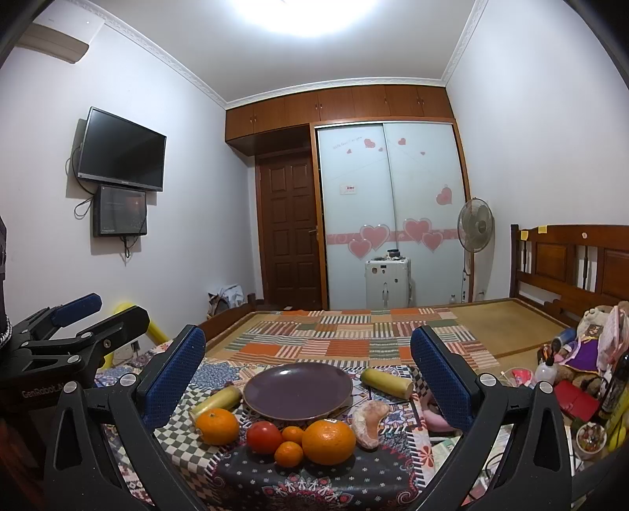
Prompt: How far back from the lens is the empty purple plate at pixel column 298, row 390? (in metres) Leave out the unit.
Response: 0.406

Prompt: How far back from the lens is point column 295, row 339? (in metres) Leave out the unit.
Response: 1.136

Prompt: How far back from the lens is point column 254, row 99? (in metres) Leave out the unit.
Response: 2.310

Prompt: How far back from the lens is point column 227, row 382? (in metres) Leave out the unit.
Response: 0.432

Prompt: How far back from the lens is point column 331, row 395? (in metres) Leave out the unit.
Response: 0.375

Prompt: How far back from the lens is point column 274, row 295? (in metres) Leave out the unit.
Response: 3.196

